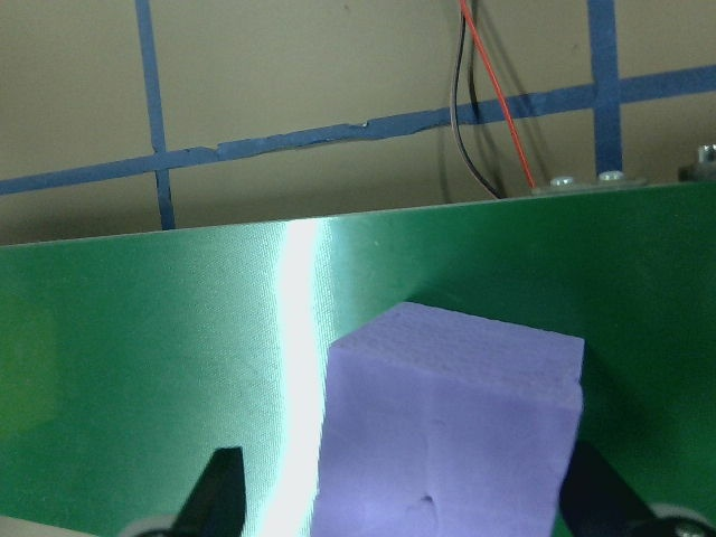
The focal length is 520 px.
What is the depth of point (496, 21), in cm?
22.7
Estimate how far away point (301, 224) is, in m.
0.197
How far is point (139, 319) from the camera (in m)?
0.234
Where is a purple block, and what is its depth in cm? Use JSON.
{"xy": [448, 437], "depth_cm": 12.5}
